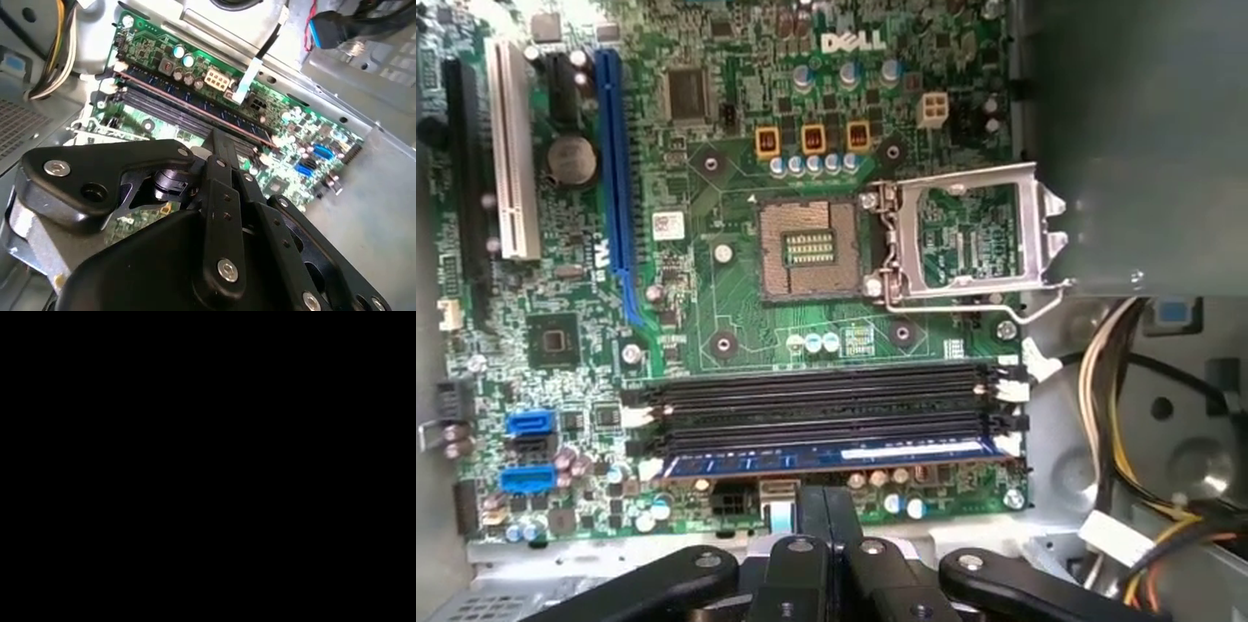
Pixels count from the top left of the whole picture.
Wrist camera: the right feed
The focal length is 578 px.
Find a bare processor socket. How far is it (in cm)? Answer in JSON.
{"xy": [812, 250], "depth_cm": 23.9}
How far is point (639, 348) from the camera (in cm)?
24.3
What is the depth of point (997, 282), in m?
0.218
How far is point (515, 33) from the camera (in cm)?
23.6
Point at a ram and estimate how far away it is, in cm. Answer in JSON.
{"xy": [833, 454], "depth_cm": 22.9}
